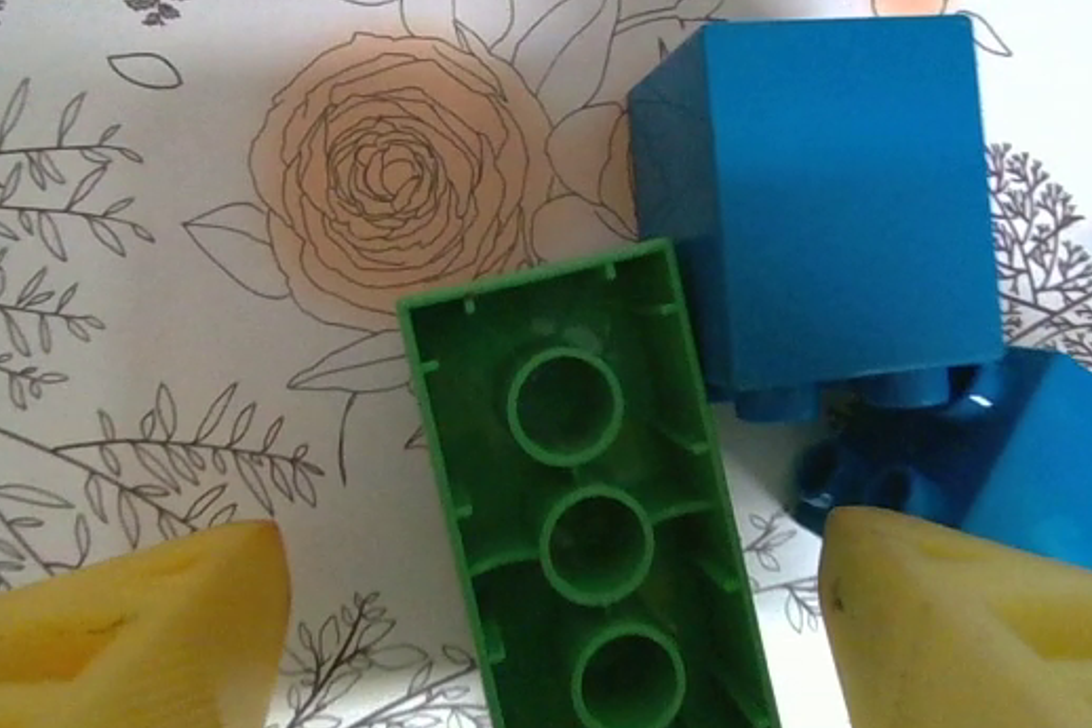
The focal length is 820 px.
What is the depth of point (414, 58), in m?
0.112
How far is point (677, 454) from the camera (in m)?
0.098
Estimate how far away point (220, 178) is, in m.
0.108
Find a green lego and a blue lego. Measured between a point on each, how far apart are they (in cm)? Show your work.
Green lego: at (557, 374), depth ≈ 9.8 cm
Blue lego: at (810, 152), depth ≈ 8.6 cm
Difference across the image ≈ 3.6 cm
Depth difference = 9.8 − 8.6 = 1.2 cm
Total distance = √(difference across the image² + depth difference²) = √(3.6² + 1.2²) = 3.8 cm
